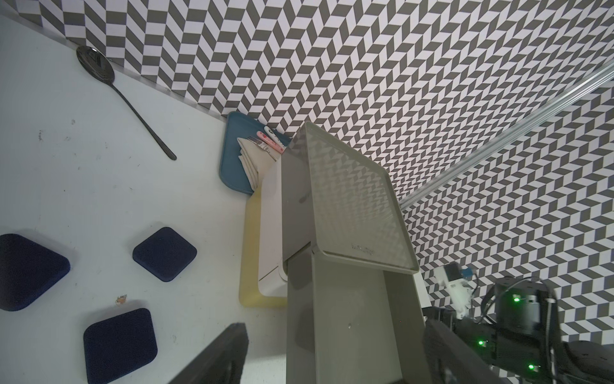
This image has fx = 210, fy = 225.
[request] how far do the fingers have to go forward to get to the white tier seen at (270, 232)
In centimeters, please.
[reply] Roughly 20.1cm.
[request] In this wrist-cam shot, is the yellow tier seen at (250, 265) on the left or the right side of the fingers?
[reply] Left.
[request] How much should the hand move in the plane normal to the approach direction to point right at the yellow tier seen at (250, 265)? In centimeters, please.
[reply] Left 11.7cm, down 14.6cm.
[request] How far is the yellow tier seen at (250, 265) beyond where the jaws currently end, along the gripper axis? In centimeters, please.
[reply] Roughly 20.1cm.
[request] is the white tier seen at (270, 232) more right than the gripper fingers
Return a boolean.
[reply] False
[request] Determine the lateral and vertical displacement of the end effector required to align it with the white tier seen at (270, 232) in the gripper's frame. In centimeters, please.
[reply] Left 7.9cm, down 8.7cm.
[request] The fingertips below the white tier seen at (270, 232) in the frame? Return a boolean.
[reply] True.
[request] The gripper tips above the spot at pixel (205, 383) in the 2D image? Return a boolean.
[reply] True.
